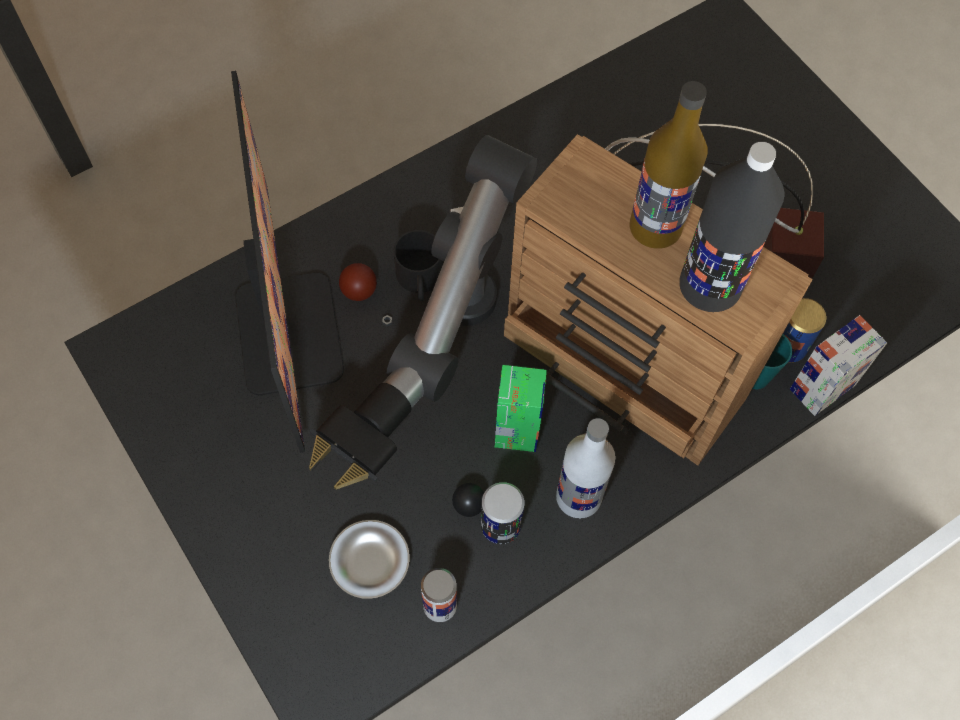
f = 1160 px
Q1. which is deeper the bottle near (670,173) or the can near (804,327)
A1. can

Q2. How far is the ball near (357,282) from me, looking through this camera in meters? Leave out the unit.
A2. 2.02

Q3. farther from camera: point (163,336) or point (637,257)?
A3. point (163,336)

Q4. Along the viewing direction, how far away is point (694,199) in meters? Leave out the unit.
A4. 2.18

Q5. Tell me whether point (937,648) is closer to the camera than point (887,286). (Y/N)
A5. N

